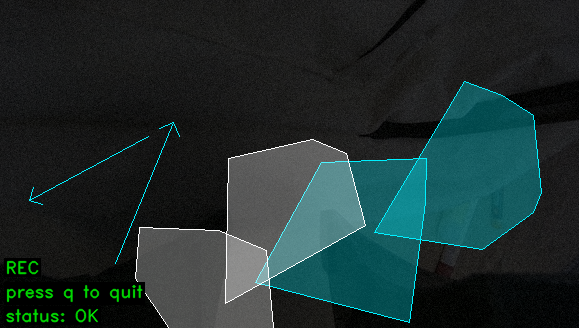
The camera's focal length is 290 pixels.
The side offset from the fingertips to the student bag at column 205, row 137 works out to 31mm left.
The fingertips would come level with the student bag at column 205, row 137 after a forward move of 16mm.
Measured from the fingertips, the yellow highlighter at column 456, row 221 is 199mm away.
